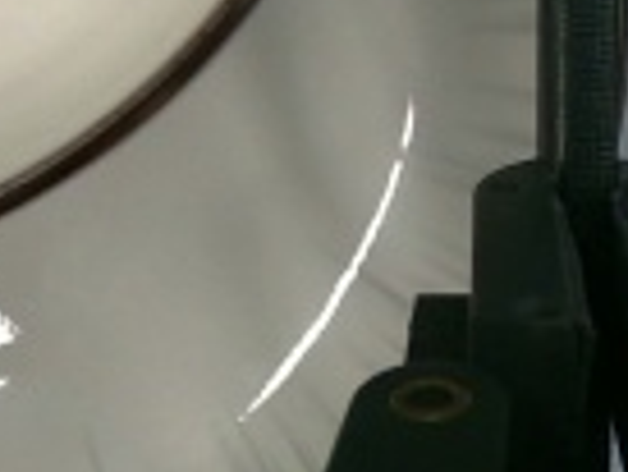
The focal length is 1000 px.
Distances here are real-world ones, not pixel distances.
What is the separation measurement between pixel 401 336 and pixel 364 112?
34 millimetres

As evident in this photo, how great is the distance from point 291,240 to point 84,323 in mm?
31

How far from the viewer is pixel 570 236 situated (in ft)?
0.294

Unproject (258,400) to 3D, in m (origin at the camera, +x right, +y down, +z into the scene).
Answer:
(-0.007, 0.024, 0.153)

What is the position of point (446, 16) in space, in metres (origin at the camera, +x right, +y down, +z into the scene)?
(0.020, -0.032, 0.144)

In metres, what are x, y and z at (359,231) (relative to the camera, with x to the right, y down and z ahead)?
(0.007, -0.001, 0.150)

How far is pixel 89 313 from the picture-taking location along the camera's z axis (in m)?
0.152

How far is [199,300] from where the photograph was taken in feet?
0.501

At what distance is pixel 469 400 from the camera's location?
0.233 feet

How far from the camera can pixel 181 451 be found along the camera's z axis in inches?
6.04

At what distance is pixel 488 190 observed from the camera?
100mm

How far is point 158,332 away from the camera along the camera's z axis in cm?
15.3

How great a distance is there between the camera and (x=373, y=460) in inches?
2.60

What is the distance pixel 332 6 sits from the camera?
14.6 centimetres
